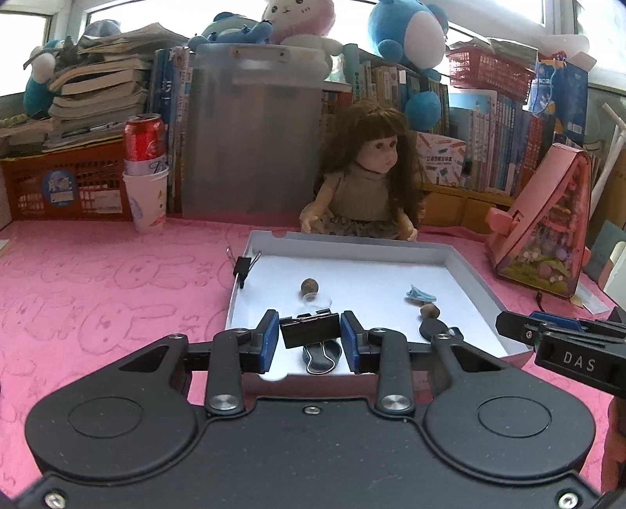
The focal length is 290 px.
**Question:** Compute the depth of the black binder clip seen at (310, 331) in camera coordinates.
A. 15 centimeters
B. 8 centimeters
**Answer:** A. 15 centimeters

**Question:** hey which is further back, point (278, 234) or point (502, 368)
A. point (278, 234)
B. point (502, 368)
**Answer:** A. point (278, 234)

**Question:** Is the separation between point (166, 382) and the camera under 3 centimeters?
A. No
B. Yes
**Answer:** A. No

